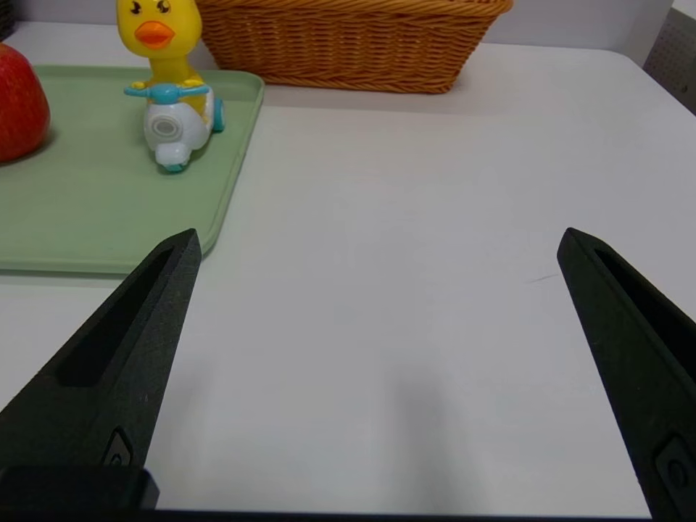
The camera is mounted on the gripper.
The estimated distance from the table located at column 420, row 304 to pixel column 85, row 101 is 35.0 cm.
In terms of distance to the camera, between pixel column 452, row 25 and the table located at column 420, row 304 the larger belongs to pixel column 452, row 25.
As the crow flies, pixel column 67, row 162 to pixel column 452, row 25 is 31.9 cm.
